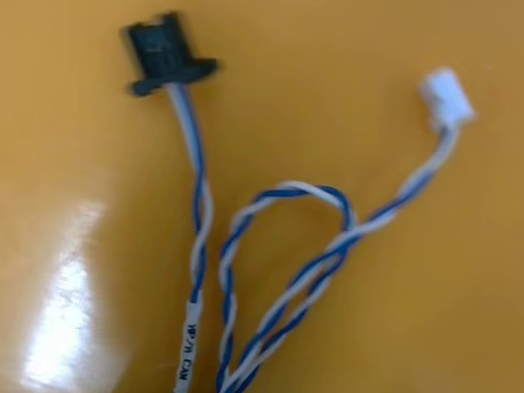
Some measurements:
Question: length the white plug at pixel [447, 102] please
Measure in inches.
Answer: 0.4in

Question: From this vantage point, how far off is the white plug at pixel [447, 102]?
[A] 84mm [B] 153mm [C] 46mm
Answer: [A]

